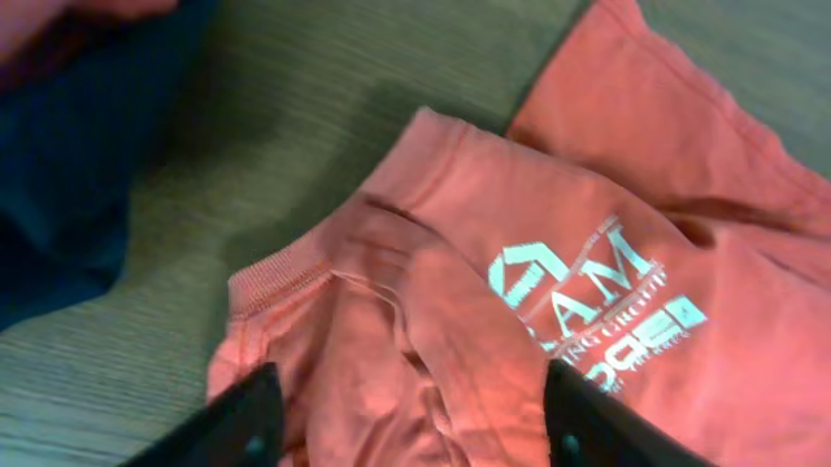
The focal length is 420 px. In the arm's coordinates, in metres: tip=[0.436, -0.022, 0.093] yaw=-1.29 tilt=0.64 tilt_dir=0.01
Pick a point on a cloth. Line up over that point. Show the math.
Cloth: pixel (610, 247)
Spot straight below the gripper: (376, 347)
Offset right in the picture ≈ 0.103 m
Offset up in the picture ≈ 0.043 m
Picture right, in the arm's axes = (cos(yaw), sin(yaw)) = (cos(-1.29), sin(-1.29)) = (0.277, -0.961)
Picture up, in the arm's axes = (-sin(yaw), cos(yaw)) = (0.961, 0.277)
Move = offset right × picture right + offset up × picture up = 0.103 × (0.277, -0.961) + 0.043 × (0.961, 0.277) = (0.070, -0.087) m
Target = tip + move = (0.436, -0.022) + (0.070, -0.087) = (0.506, -0.109) m
Length of the move = √(0.070² + (-0.087)²) = 0.112 m
Already lined up (within 0.02 m)? 0.112 ≥ 0.02, so no
